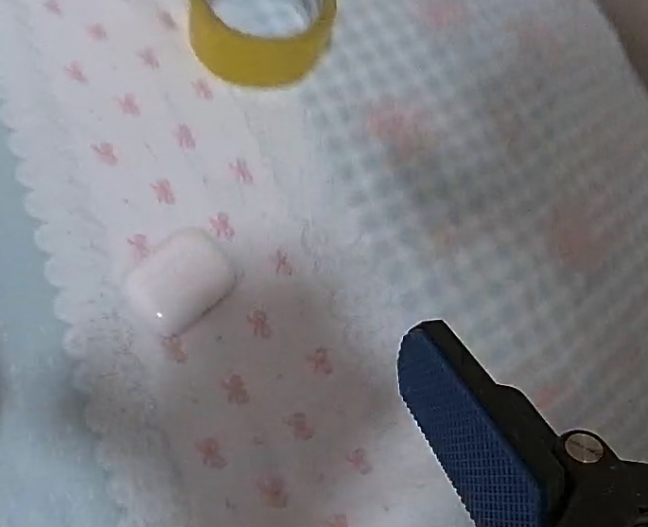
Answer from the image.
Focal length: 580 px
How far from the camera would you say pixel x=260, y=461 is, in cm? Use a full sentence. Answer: Seen from the camera, pixel x=260, y=461 lies at a depth of 23.1 cm.
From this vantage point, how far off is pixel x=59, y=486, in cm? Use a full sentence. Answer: From the viewpoint of this photo, pixel x=59, y=486 is 20.7 cm away.
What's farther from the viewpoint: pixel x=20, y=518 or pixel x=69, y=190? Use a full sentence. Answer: Comparing pixel x=69, y=190 and pixel x=20, y=518, the more distant object is pixel x=69, y=190.
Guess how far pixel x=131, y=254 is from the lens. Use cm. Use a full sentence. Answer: From where the picture was taken, pixel x=131, y=254 is about 24.5 cm away.
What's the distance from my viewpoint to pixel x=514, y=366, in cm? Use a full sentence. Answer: Pixel x=514, y=366 appears at a camera distance of 27.0 cm.
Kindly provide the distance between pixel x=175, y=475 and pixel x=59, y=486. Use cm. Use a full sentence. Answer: Measured in 3D, the distance from pixel x=175, y=475 to pixel x=59, y=486 is 4.7 cm.
